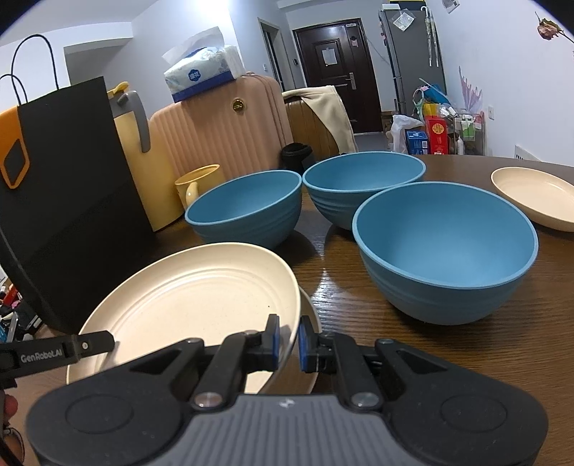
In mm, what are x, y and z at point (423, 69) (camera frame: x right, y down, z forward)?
(1447, -2028, 2044)

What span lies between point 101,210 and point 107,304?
0.761 feet

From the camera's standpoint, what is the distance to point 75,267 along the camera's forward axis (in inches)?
11.76

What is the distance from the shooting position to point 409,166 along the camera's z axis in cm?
30.4

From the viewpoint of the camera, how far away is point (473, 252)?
0.209m

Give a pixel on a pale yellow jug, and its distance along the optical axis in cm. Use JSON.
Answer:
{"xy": [140, 168], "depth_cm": 42.5}

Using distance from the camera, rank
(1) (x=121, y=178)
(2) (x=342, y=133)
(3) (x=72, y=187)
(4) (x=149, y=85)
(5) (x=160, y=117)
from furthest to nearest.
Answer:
(4) (x=149, y=85) → (2) (x=342, y=133) → (5) (x=160, y=117) → (1) (x=121, y=178) → (3) (x=72, y=187)

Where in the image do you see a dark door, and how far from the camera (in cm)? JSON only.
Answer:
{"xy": [337, 75], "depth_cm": 378.6}

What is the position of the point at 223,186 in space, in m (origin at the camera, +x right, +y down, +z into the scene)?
(-0.095, -0.106, 0.374)

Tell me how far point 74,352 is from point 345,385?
18.4 cm

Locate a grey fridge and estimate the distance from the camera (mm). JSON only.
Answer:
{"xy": [409, 53], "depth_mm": 1988}

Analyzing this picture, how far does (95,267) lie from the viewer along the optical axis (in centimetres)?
33.6

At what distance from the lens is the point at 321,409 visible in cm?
5.3

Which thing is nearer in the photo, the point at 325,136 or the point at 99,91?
the point at 99,91

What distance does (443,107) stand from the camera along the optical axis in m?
1.587

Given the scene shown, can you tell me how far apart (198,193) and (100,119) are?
23.0 cm

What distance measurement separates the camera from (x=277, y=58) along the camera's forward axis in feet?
10.569

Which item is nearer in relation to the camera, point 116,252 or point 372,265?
point 372,265

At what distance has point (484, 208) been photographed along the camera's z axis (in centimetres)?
19.5

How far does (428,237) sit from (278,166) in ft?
1.229
